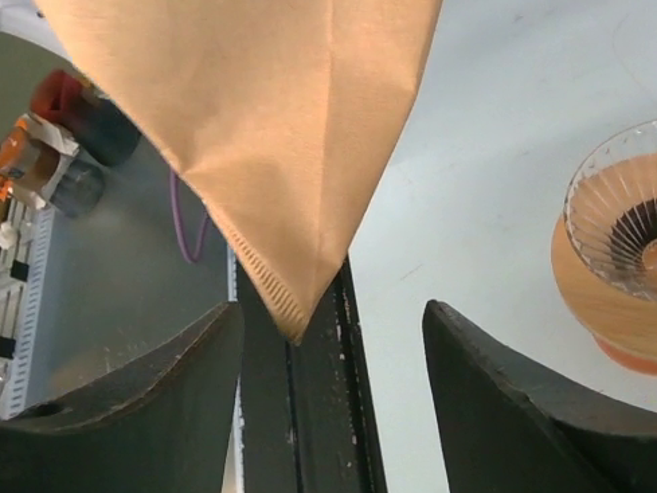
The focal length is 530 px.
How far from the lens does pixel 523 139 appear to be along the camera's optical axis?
1.648 ft

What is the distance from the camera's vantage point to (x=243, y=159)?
124 mm

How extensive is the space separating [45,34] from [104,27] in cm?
36.6

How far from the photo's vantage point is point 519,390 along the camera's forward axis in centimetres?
8.3

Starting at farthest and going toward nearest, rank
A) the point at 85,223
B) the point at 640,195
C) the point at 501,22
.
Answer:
the point at 85,223, the point at 501,22, the point at 640,195

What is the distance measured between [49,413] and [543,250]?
0.440m

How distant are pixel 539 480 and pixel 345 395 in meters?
0.431

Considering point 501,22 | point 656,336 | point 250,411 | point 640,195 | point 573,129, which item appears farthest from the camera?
point 501,22

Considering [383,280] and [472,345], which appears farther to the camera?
[383,280]

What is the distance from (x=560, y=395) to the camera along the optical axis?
80mm

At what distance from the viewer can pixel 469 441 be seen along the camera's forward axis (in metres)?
0.101

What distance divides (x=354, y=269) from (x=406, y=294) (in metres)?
0.065

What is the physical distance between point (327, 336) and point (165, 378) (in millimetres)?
431

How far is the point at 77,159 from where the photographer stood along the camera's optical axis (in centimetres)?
83.7

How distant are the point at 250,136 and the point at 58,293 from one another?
0.740 meters

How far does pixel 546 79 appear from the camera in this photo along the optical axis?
51.6cm

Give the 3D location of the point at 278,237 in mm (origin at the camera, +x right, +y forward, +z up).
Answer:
(-12, 124, 2)

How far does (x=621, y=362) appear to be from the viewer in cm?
38.3

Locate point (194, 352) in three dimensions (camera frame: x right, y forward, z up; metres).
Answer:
(-0.026, 0.103, -0.021)

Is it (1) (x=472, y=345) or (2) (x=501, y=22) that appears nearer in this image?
(1) (x=472, y=345)

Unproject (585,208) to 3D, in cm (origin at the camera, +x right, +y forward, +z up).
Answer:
(14.7, 29.8, 2.2)

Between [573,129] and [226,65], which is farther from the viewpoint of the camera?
[573,129]

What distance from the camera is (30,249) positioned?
0.838 meters
